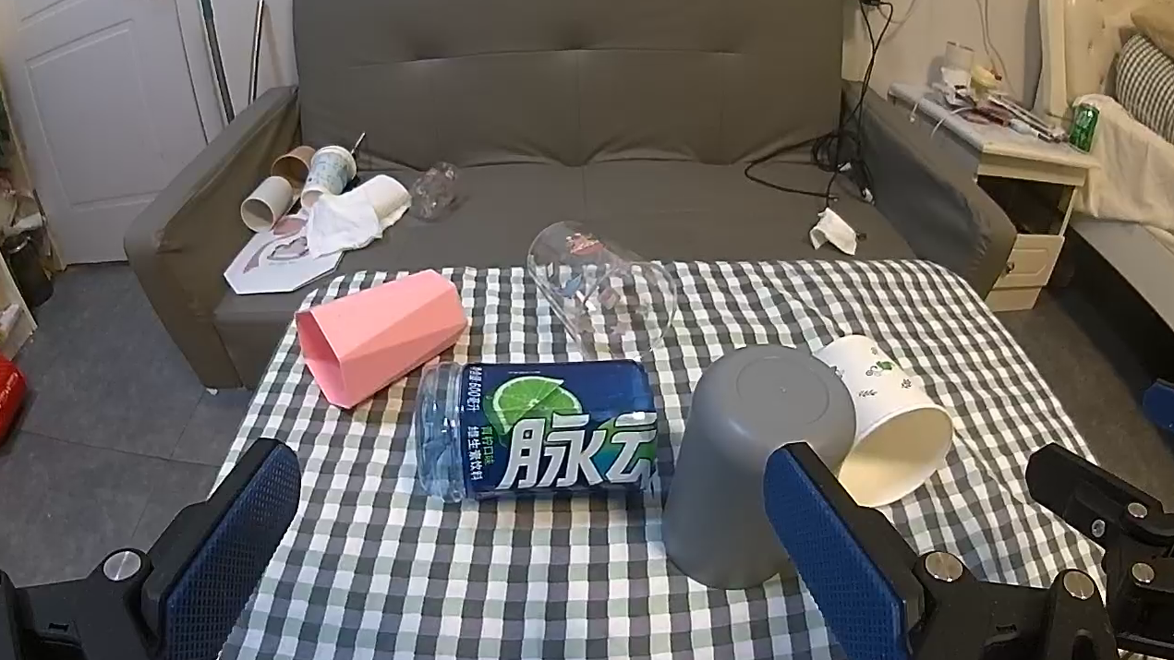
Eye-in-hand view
Prompt: Of the nightstand and the pink cup, which is a longer way from the camera?
Response: The nightstand sits farther back.

Prompt: Tell me if the pink cup would slide into a 3 centimetres opening without touching the sides.
Response: Nope.

Prompt: what length is the pink cup
Response: I'd say 10.6 centimetres.

